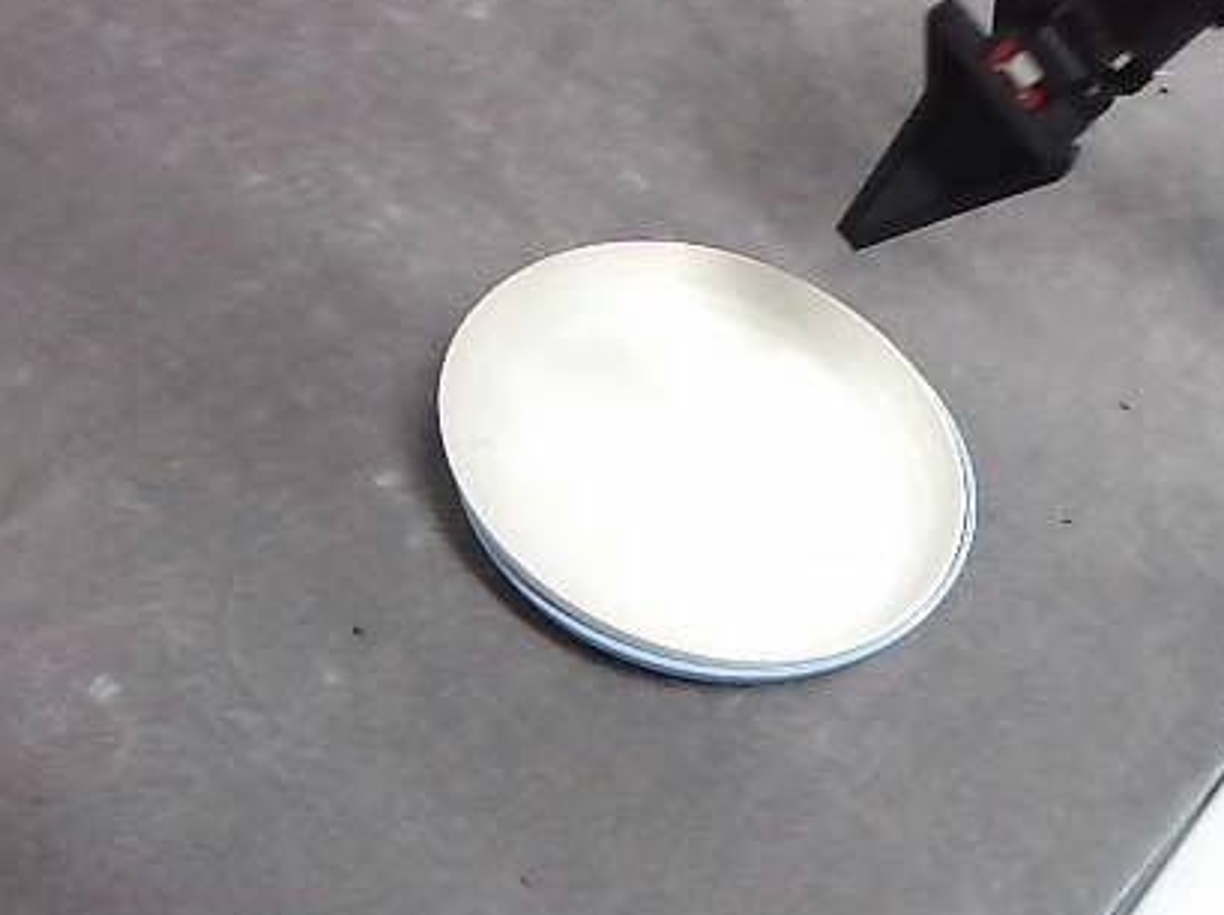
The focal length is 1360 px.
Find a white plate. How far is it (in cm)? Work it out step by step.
Pixel: (704, 461)
Edge pixels: (441, 376), (966, 551)
Size in the image = sqrt((966 - 441)^2 + (551 - 376)^2) = 553 px
True size: about 20.7 cm
Distance = focal length * true size / size in the image = 1360 * 20.7 / 553 = 50.9 cm
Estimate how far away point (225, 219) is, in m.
0.571
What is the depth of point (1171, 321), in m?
0.656
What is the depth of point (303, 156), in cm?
60.3
